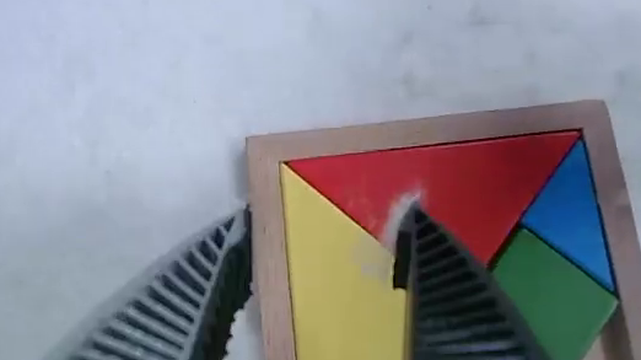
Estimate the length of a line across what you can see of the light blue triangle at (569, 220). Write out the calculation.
Physical size: about 2.2 cm
Edges: (531, 229), (599, 214)
Size in the image = sqrt((599 - 531)^2 + (229 - 214)^2) = 70 px
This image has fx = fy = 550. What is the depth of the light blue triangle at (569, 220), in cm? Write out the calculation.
Distance = focal length * physical size / size in the image = 550 * 2.2 / 70 = 17.3 cm
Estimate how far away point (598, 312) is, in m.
0.164
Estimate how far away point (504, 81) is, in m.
0.189
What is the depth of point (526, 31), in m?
0.193
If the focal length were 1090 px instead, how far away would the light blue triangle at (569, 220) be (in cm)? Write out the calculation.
Distance = focal length * physical size / size in the image = 1090 * 2.2 / 70 = 34.3 cm
